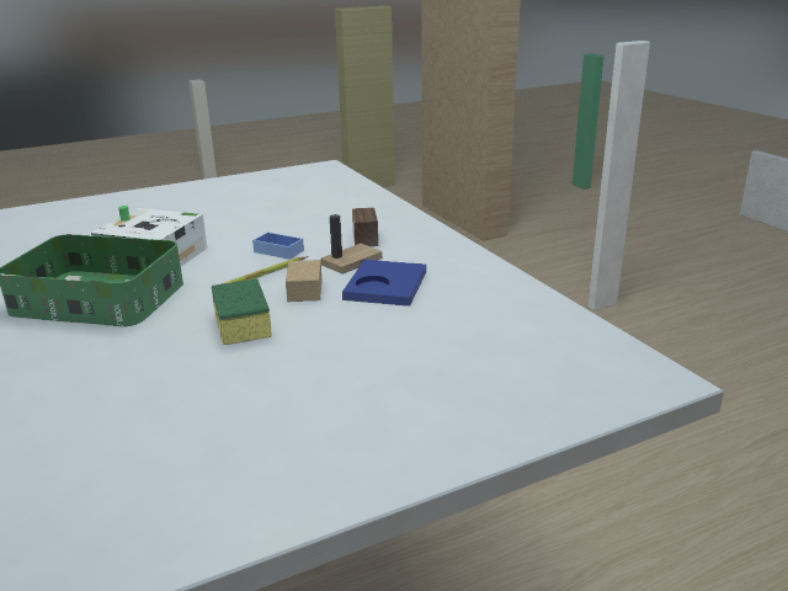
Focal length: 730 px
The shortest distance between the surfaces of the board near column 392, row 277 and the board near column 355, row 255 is 0.2 inches.
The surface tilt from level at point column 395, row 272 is 0°.
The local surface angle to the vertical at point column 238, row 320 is 2°.
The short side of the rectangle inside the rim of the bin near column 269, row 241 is 1.4 inches.
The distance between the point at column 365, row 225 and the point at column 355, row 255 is 2.7 inches.
